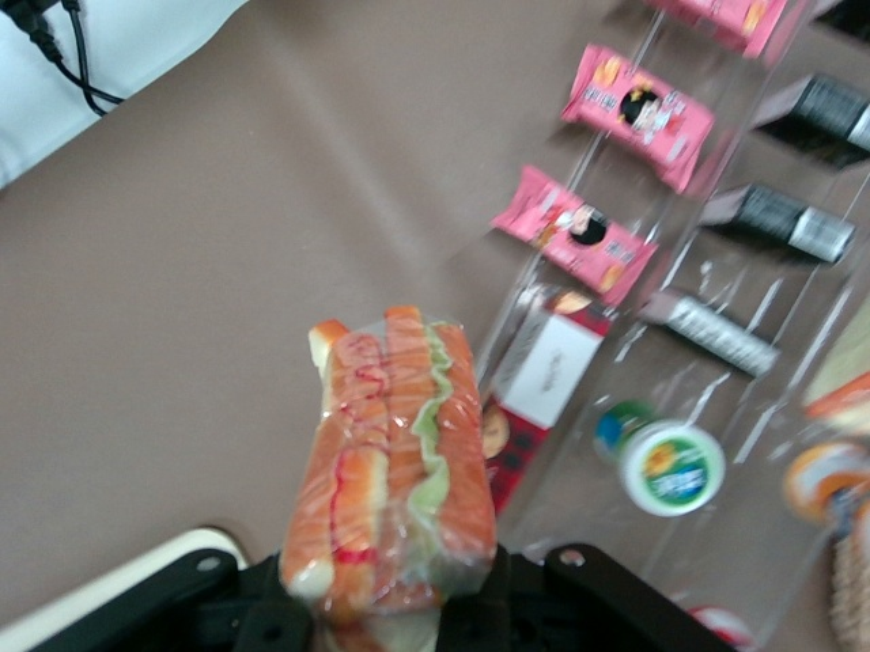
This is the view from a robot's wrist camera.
**In the real world, how wide is the longer sandwich near <390, 535> in millimeters?**
Around 40 millimetres.

**What's the camera's distance to the longer sandwich near <390, 535> in millimeters?**
Around 97 millimetres.

